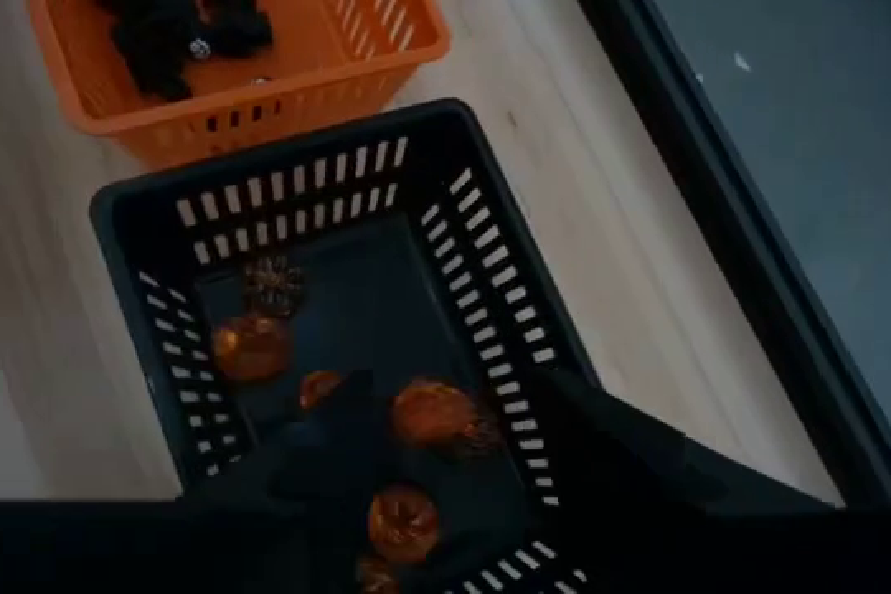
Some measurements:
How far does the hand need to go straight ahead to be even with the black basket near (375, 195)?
Around 9.7 cm to go.
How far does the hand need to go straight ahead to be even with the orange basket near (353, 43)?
Around 14.7 cm to go.
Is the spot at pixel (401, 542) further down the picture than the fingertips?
Yes.
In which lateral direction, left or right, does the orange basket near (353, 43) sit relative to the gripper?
Left, no doubt.
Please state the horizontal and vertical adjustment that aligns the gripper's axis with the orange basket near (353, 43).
Shift 3.1 cm to the left and 7.8 cm up.
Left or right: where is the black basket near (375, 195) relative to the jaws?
Left, judging by the image.
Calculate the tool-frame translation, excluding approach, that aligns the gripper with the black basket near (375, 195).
To center the black basket near (375, 195) on the tool axis, the gripper moves 2.1 cm to the left and 2.3 cm up.
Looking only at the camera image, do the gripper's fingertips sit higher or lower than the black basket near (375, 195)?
In the camera image, the gripper's fingertips appear lower than the black basket near (375, 195).
